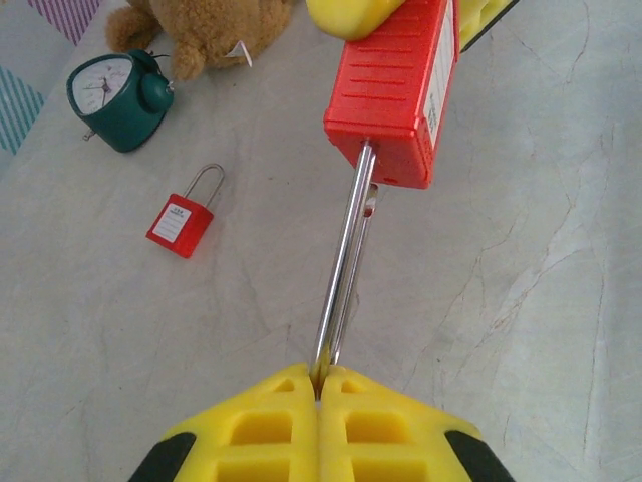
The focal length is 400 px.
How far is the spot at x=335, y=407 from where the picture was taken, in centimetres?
7.1 cm, roughly.

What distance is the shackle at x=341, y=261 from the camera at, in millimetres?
Depth: 84 mm.

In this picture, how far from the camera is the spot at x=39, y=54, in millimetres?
The depth is 502 mm.

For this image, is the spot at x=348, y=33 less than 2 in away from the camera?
No.

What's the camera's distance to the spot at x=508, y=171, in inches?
I'd say 10.8 in.

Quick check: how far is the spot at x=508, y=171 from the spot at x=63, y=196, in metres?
My estimate is 0.434 m.

